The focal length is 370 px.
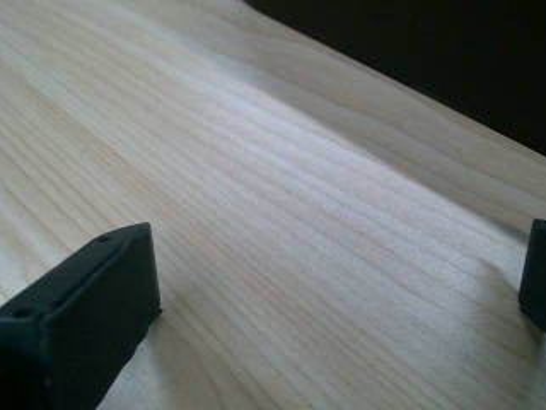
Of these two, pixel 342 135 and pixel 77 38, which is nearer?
pixel 342 135

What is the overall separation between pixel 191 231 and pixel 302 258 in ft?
0.110

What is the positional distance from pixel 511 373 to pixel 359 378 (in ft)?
0.119

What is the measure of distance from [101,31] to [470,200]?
15.4cm

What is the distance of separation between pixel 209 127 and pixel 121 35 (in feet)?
0.209

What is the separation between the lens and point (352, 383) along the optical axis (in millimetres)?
87

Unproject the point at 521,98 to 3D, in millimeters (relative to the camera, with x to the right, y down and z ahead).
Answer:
(71, -31, 100)

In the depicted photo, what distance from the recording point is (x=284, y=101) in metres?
0.130

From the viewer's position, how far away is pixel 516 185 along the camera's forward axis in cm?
10.5

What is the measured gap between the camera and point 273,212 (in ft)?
0.361

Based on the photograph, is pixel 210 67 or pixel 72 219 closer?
pixel 72 219

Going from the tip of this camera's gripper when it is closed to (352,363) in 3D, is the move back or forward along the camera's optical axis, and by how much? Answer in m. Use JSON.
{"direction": "back", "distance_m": 0.022}

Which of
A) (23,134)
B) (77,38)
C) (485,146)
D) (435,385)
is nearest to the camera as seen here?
(435,385)

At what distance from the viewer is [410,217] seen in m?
0.104

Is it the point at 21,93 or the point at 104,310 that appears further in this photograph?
the point at 21,93

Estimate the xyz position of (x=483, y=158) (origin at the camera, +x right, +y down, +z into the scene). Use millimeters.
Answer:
(66, -15, 111)

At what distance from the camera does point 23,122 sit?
13.7 centimetres

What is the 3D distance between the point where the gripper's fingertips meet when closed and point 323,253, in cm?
1.2

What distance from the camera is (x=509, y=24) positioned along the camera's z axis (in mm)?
88

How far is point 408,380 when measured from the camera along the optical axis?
86 mm

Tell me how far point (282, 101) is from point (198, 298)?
0.071 meters

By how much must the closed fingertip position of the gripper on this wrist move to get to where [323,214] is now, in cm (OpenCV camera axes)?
(-0.4, -0.4, -0.3)

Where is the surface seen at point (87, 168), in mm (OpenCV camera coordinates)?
(-59, -12, 125)

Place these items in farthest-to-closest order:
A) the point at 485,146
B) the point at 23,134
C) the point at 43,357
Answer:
1. the point at 23,134
2. the point at 485,146
3. the point at 43,357

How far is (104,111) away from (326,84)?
7.9cm

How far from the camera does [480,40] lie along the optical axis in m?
0.096

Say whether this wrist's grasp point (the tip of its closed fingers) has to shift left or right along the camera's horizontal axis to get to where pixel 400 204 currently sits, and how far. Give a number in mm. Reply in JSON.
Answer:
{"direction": "right", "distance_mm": 19}
